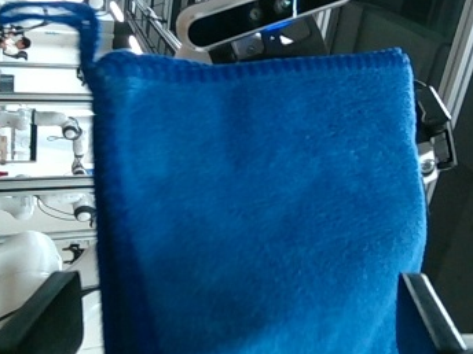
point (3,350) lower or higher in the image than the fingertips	lower
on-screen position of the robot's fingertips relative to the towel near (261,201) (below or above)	below
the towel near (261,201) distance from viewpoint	6 inches
